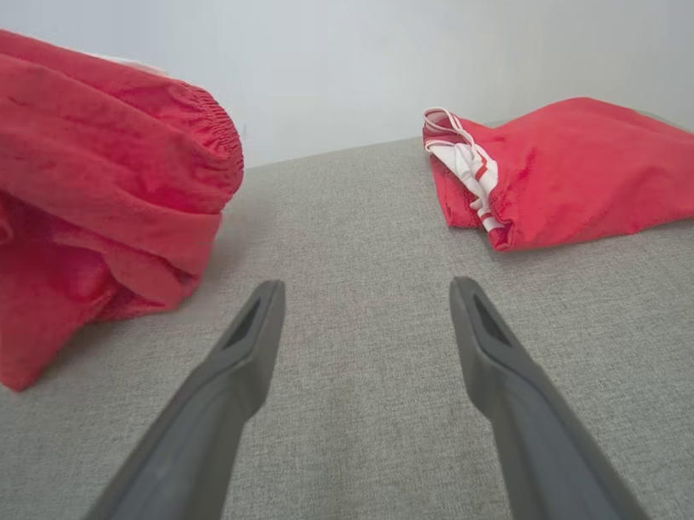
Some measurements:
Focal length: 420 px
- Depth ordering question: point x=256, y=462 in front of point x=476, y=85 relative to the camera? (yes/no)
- Yes.
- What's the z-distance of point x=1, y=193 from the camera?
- 18.3cm.
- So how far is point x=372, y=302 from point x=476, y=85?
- 45.6cm.
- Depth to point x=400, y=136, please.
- 59.6cm.
